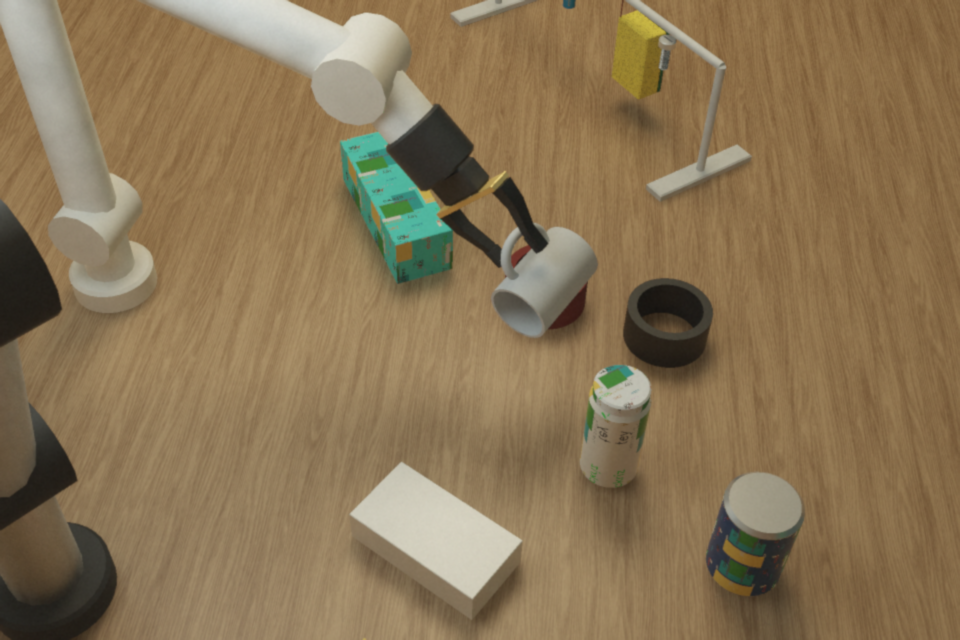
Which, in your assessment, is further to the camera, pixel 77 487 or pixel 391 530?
pixel 77 487

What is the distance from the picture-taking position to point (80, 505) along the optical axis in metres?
1.15

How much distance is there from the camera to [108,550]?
1.08 meters

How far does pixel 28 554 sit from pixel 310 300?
47.7cm

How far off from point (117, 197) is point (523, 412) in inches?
20.24

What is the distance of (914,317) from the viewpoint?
135.4cm

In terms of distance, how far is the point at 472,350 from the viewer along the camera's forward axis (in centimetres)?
130.4

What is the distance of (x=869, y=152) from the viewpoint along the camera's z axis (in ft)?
5.14

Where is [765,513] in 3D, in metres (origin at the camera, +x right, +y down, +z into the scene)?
(0.260, 0.176, 1.029)

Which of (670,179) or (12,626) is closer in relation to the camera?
(12,626)

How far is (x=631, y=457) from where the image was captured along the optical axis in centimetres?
113.9

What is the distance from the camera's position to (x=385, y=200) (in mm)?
1379

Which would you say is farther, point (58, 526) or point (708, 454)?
point (708, 454)

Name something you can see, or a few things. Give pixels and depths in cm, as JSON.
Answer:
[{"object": "can", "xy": [754, 533], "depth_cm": 101.7}, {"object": "mug", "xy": [542, 280], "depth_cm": 111.4}]

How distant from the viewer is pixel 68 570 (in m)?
1.03

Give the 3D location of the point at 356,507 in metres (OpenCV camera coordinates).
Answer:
(-0.121, 0.184, 1.108)

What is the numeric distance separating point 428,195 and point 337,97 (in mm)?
333

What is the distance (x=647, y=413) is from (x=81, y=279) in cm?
67.9
